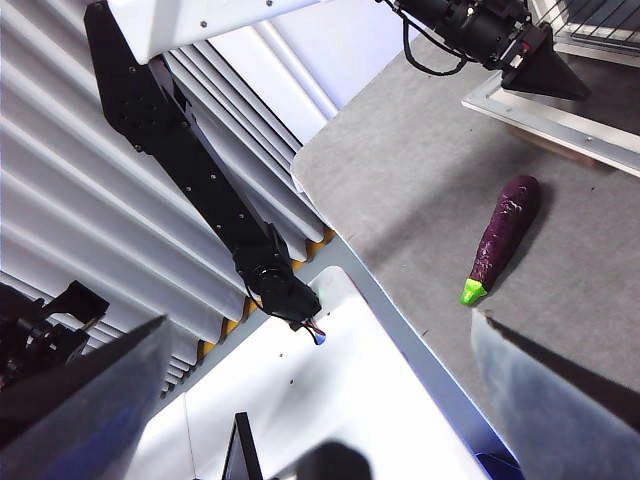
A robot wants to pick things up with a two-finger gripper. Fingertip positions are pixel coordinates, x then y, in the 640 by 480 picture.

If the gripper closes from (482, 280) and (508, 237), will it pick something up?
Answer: No

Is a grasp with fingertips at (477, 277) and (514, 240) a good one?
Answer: No

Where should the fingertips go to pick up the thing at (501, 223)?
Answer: [[473, 237], [534, 252]]

